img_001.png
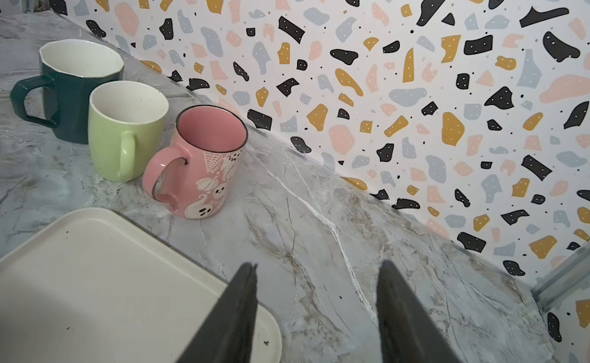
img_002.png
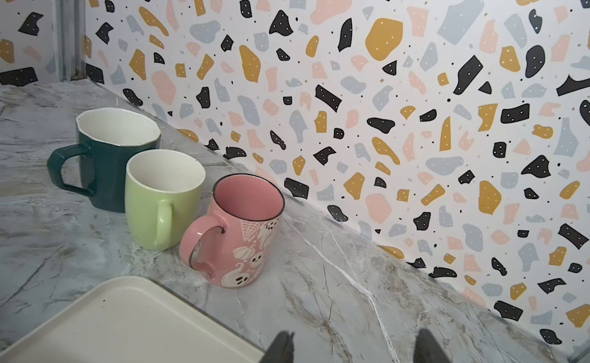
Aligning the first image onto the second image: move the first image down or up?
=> Down.
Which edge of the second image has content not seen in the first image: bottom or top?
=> Top.
